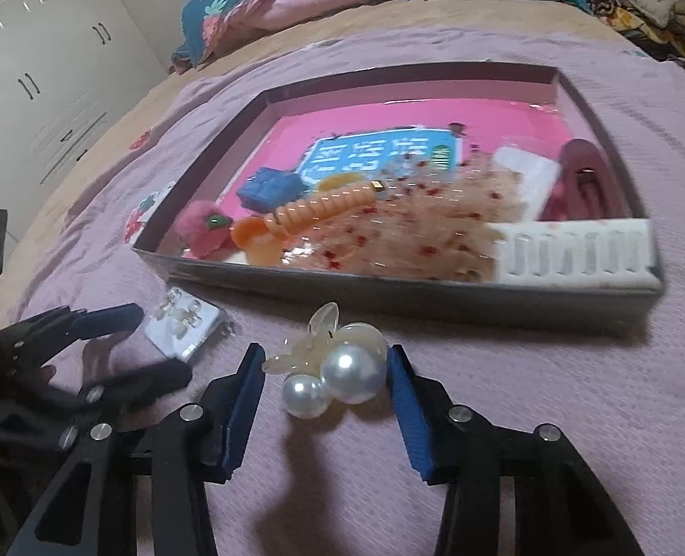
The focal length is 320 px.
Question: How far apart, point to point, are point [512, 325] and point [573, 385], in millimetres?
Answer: 39

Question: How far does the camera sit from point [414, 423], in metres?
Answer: 0.080

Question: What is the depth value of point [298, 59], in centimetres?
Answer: 44.2

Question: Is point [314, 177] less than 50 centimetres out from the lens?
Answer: yes

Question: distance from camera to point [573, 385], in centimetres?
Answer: 9.9

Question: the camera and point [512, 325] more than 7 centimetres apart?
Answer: yes

